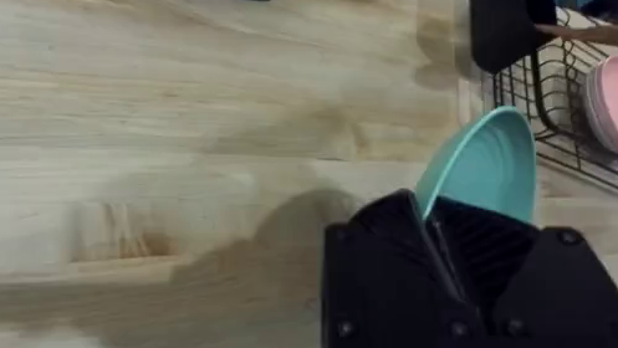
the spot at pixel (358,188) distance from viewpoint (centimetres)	49.6
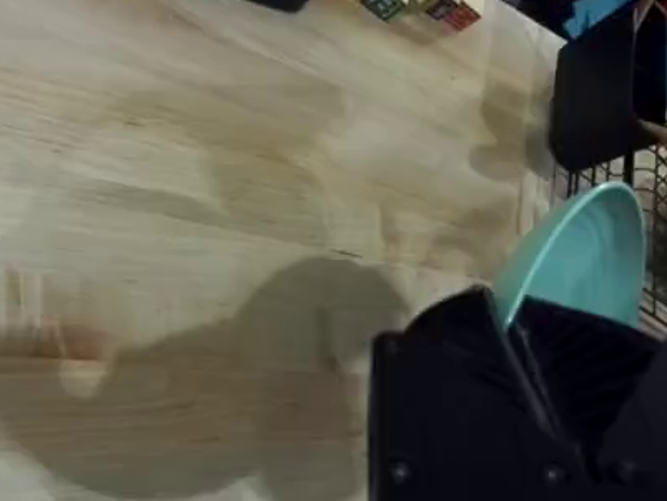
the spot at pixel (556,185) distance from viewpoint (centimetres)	65.5
